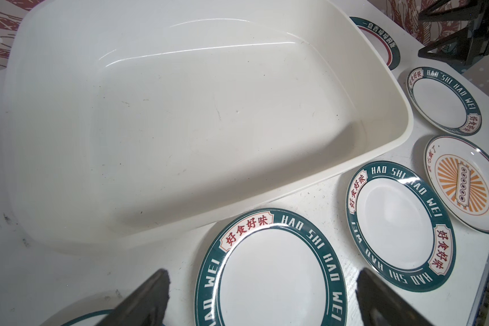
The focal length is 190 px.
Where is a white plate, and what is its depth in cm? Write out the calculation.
Location: (270, 289)
Edges: (198, 275), (342, 275)
Size in pixels = 342 − 198 = 144 px
Actual size ≈ 17.7 cm
Depth = focal length × actual size ÷ size in pixels = 190 × 17.7 ÷ 144 = 23.4 cm
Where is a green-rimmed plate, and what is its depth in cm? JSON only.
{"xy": [398, 214], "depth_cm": 30.9}
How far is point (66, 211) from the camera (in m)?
0.19
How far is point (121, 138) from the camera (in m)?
0.27
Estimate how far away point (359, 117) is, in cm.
35.8
